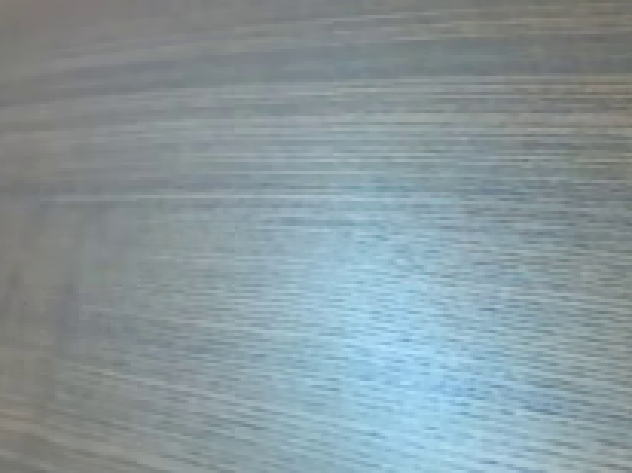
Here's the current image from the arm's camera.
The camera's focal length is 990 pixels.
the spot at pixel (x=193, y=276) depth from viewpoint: 36.5 cm
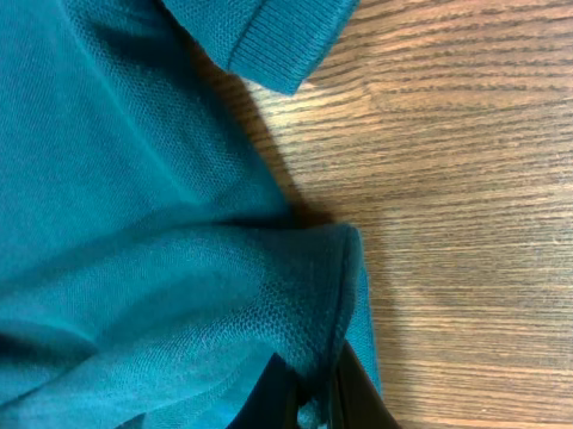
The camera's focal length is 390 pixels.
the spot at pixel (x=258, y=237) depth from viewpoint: 12.5 cm
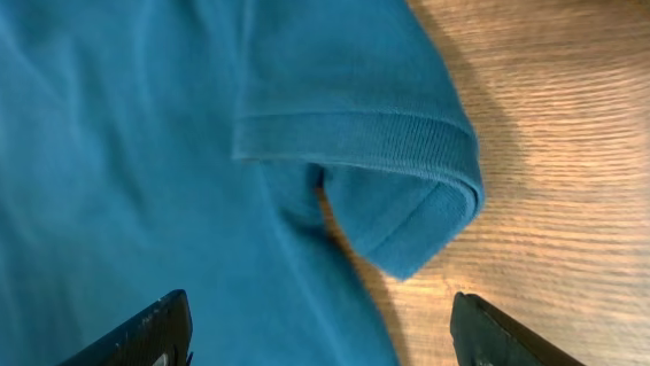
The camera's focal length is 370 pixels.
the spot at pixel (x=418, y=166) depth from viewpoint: 13.4 cm
